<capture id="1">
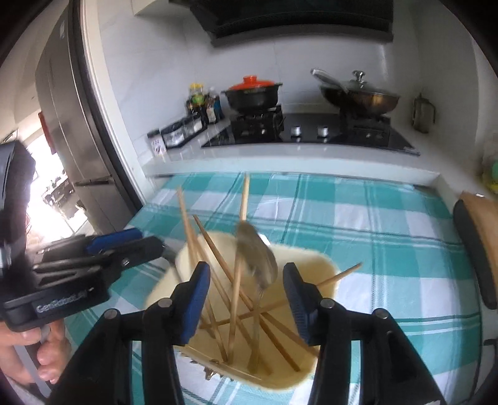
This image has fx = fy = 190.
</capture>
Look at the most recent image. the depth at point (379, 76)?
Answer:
~57.5 centimetres
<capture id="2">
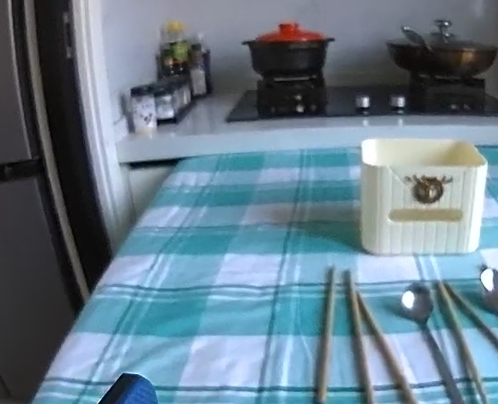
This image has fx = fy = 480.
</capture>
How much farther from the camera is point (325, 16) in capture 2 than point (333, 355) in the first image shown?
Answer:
142.2 centimetres
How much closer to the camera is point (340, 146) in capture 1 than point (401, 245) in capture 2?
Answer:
11.6 centimetres
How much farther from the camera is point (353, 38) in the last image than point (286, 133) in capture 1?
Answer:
86.4 centimetres
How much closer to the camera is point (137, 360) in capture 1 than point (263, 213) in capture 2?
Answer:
57.5 centimetres
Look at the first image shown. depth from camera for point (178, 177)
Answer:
~63.2 centimetres
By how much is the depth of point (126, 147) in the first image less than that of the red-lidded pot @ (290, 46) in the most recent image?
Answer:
59.7 centimetres
